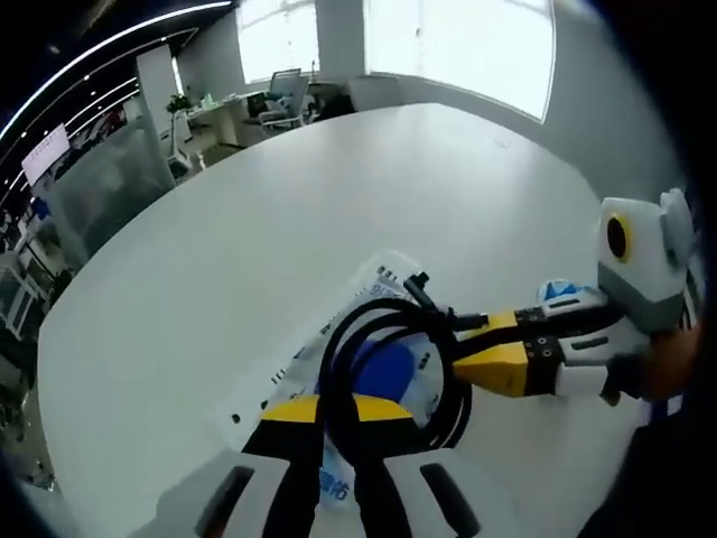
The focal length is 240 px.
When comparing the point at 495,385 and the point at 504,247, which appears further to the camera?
the point at 504,247

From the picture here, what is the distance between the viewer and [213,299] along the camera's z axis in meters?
0.28

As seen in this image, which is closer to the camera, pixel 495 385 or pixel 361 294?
pixel 495 385

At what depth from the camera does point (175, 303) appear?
28.2cm

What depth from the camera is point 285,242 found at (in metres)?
0.33

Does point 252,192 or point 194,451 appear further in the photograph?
point 252,192

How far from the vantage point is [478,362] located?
11.3cm

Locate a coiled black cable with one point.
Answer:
(391,365)

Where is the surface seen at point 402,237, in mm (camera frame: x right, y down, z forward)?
(73, -64, 319)

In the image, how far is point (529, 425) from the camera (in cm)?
16.4

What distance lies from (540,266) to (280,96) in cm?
235.4

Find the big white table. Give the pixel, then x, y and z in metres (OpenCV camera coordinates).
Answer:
(280, 212), at (-0.115, -0.118, 0.371)

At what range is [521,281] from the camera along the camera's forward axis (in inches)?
10.44

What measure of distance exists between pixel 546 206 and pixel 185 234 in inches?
29.62

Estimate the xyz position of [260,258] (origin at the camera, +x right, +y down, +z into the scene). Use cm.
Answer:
(-12.5, -3.5, 31.5)

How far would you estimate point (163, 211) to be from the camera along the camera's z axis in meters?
0.45

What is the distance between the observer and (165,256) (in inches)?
13.60

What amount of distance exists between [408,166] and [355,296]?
1.072 ft

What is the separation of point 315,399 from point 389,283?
0.627ft
